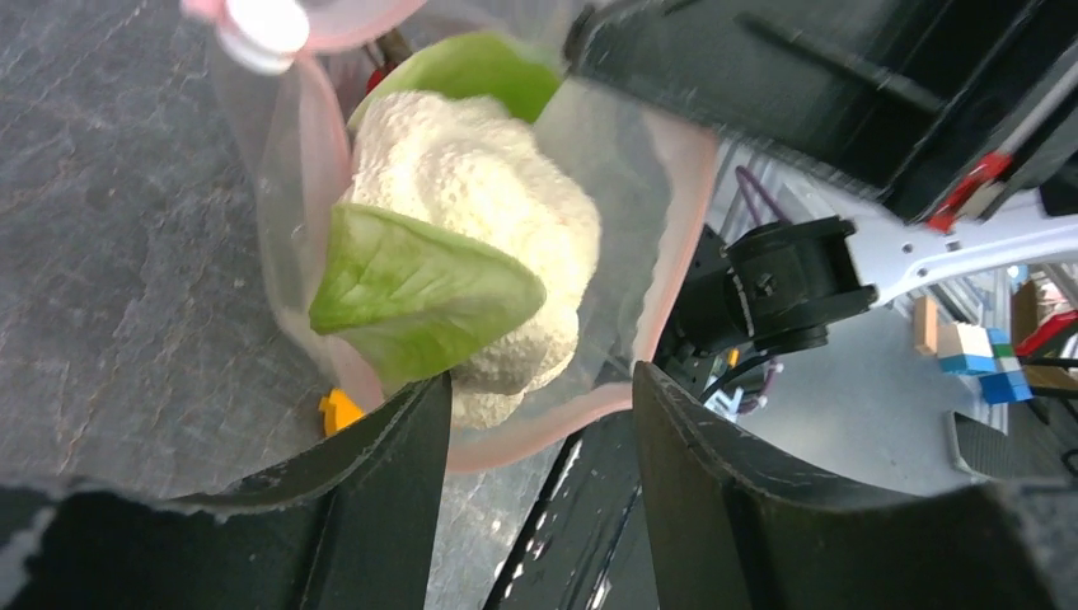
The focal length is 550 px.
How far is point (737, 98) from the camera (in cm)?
12.2
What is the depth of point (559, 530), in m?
0.363
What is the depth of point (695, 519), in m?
0.084
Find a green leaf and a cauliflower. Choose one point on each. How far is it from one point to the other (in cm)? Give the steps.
Green leaf: pixel (425, 295), depth ≈ 12.8 cm
Cauliflower: pixel (454, 170), depth ≈ 13.9 cm
Gap in the image plane ≈ 3.2 cm
Depth gap = 13.9 − 12.8 = 1.1 cm
Straight-line distance = √(gap in the image plane² + depth gap²) = √(3.2² + 1.1²) = 3.4 cm
